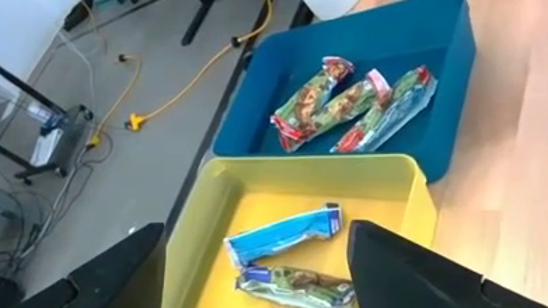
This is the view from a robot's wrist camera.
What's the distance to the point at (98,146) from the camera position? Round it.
10 ft
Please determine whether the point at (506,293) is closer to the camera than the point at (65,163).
yes
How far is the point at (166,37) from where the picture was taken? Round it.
11 ft
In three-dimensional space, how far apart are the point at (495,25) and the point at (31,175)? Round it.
11 ft
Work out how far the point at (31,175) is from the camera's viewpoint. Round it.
11 ft
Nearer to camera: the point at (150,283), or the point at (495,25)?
the point at (150,283)
